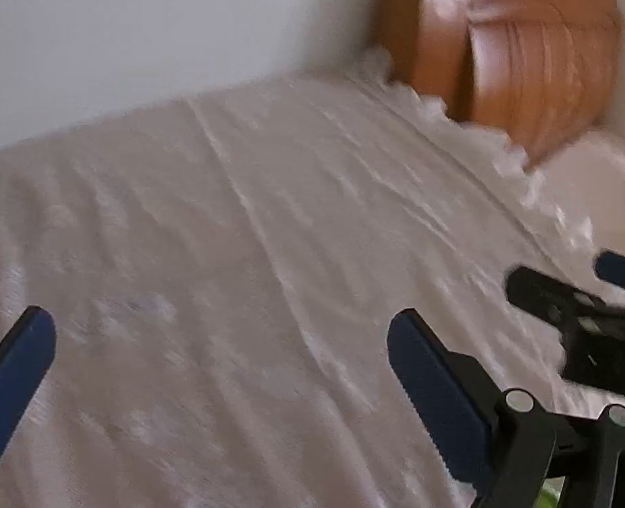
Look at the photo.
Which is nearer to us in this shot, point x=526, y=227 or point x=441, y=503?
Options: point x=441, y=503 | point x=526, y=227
point x=441, y=503
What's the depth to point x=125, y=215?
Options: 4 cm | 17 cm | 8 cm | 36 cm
36 cm
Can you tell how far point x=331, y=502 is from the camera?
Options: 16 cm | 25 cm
25 cm
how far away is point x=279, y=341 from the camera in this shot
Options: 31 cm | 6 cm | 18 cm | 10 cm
31 cm
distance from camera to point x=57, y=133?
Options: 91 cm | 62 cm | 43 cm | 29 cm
43 cm
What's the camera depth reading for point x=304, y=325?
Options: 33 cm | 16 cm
33 cm
